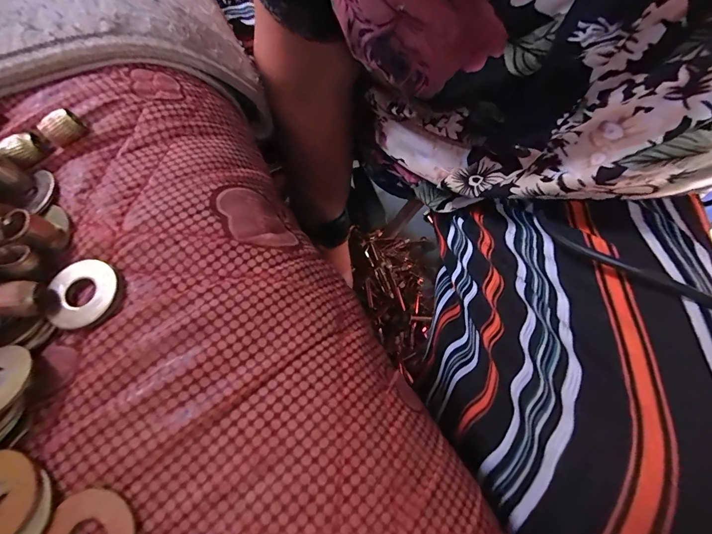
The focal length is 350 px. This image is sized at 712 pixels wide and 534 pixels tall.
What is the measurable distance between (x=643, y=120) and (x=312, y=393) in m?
0.18

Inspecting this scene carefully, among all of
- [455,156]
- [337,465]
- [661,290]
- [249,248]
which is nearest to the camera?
[337,465]

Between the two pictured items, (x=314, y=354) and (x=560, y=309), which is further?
(x=560, y=309)

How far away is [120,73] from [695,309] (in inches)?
11.18

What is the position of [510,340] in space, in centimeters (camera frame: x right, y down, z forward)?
(8.5, 4.0, 19.3)

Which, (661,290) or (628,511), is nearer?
(628,511)

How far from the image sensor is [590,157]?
18.4cm

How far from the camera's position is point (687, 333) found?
15.0 cm

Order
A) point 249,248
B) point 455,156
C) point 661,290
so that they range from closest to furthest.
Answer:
point 249,248 < point 661,290 < point 455,156

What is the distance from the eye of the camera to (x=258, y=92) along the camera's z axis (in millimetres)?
235

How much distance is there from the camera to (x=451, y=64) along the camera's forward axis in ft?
0.58

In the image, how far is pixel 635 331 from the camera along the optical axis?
153 mm

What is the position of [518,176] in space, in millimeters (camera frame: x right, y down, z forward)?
(102, -57, 219)

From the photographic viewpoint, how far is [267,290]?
0.430 ft

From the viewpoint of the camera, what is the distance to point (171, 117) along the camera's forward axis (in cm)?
16.3

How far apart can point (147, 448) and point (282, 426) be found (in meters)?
0.04

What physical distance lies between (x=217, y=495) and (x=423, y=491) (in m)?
0.06

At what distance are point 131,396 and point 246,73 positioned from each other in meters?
0.21

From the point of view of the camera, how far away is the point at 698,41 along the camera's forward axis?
129 mm

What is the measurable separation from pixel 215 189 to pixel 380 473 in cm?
12.4

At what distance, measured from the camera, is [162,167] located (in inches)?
5.82

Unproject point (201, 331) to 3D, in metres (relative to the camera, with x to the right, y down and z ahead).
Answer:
(-0.052, 0.022, 0.119)

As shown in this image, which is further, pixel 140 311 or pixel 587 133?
pixel 587 133
